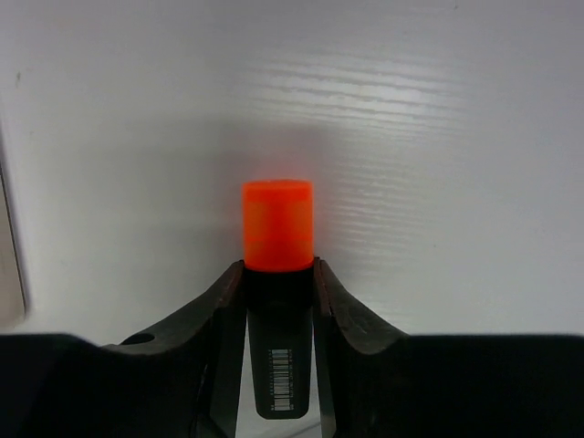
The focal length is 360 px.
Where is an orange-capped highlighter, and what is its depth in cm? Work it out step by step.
Pixel: (276, 204)
Opposite edges: (244, 226), (312, 225)
Size in pixels = √((312 - 244)² + (226 - 225)²) = 68 px
Actual size ≈ 2.5 cm
Distance = focal length × actual size / size in pixels = 360 × 2.5 / 68 = 13.2 cm
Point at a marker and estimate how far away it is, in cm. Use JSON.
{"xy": [278, 253], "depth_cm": 12.9}
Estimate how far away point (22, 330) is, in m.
0.166
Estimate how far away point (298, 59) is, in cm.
13.7
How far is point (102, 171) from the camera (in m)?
0.148
